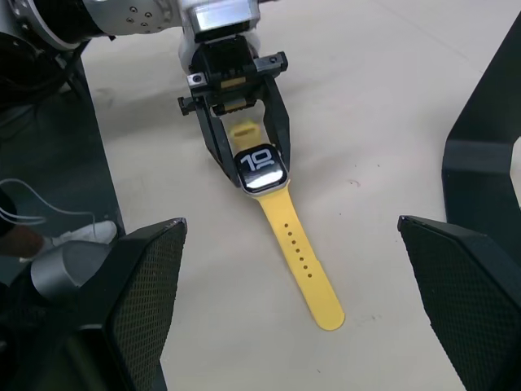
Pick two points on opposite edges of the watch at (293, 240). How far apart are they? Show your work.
True size ≈ 17.6 cm
Endpoints: (238, 124), (336, 328)
Apparent size = √((336 - 238)² + (328 - 124)²) = 226 px
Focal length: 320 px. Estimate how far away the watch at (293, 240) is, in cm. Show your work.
Depth = focal length × true size / apparent size = 320 × 17.6 / 226 = 24.9 cm
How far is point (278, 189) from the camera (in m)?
0.240
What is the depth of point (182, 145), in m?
0.321
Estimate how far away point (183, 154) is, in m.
0.313
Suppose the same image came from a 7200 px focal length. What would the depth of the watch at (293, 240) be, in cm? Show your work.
Depth = focal length × true size / apparent size = 7200 × 17.6 / 226 = 560.7 cm
